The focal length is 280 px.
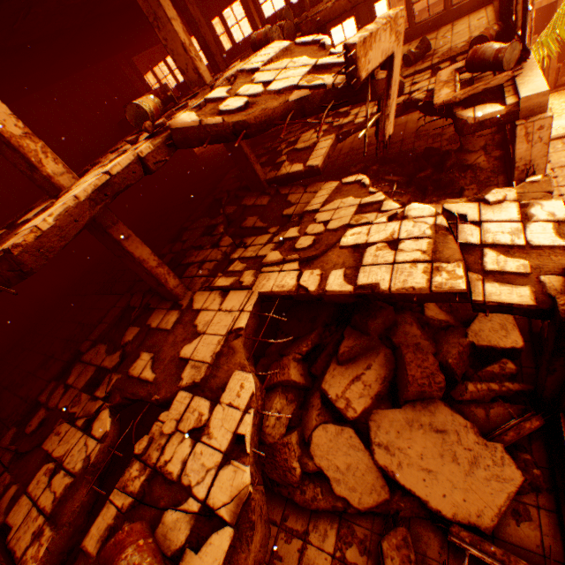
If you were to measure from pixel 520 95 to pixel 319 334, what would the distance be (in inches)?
260

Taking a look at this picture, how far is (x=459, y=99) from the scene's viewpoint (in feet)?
21.7

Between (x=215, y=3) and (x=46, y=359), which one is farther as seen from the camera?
(x=215, y=3)

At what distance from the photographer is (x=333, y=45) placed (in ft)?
46.3

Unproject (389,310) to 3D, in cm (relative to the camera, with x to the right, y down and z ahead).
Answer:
(223, 58, 587)

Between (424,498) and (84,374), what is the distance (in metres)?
7.27

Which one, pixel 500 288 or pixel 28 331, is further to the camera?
pixel 28 331

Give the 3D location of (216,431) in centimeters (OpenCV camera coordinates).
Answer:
(-93, 210, 399)

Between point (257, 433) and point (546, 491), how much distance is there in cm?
439

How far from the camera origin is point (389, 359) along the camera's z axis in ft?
18.2

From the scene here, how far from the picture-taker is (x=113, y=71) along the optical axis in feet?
43.2

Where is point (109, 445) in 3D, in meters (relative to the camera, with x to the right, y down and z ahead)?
(-3.06, 2.88, 4.99)

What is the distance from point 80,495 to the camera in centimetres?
445

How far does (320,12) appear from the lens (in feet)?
26.3

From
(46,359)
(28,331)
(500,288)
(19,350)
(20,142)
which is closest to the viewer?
(500,288)

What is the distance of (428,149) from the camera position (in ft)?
36.1

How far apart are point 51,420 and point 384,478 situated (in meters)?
6.86

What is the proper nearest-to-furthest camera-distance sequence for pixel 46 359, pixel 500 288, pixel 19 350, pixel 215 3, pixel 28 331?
pixel 500 288
pixel 46 359
pixel 19 350
pixel 28 331
pixel 215 3

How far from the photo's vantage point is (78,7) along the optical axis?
6.74m

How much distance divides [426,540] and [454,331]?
365 cm

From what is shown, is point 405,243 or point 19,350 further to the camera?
point 19,350

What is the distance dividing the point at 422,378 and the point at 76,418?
6777 millimetres

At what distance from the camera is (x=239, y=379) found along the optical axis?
4445 mm
